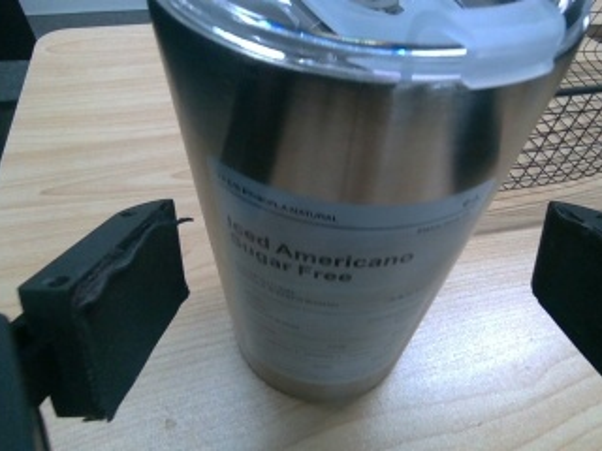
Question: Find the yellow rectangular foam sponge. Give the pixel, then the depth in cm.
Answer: I don't see any yellow rectangular foam sponge in this image.

Question: Need depth of the spot at <34, 294> from the camera. (Unit: cm) Roughly is fine. Reply in plain English.
Answer: Around 6 cm.

Question: Point to a tumbler, then give the depth in cm.
Answer: <358, 205>, 8 cm

